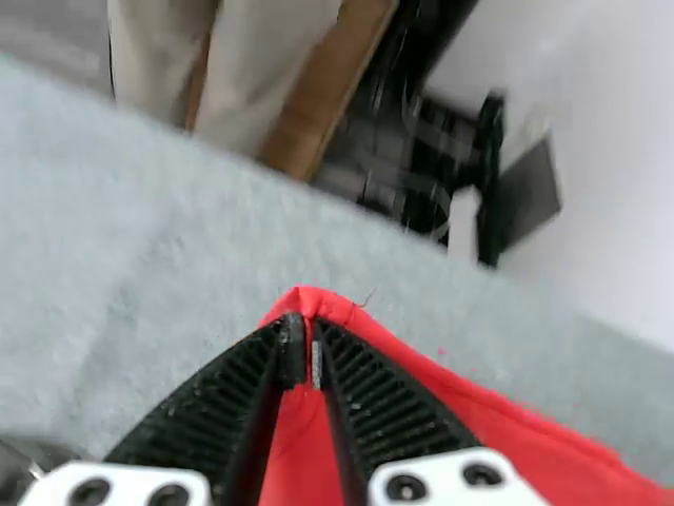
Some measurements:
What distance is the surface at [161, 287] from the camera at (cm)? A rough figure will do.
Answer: Roughly 40 cm from the viewpoint.
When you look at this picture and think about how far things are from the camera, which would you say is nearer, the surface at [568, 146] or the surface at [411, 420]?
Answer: It's the surface at [411, 420].
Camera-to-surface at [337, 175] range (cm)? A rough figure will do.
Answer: It's 132 cm away.
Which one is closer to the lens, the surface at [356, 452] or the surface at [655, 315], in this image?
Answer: That would be the surface at [356, 452].
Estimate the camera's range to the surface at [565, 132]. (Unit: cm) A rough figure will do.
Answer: That's 106 cm.
